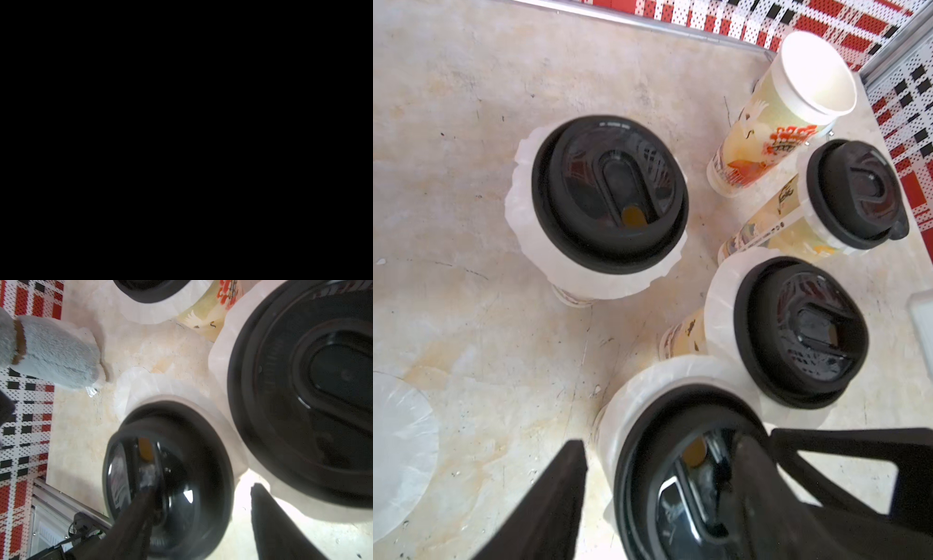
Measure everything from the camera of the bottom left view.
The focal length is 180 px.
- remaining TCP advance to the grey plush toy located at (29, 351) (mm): 249
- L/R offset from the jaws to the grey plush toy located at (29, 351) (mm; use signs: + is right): -308
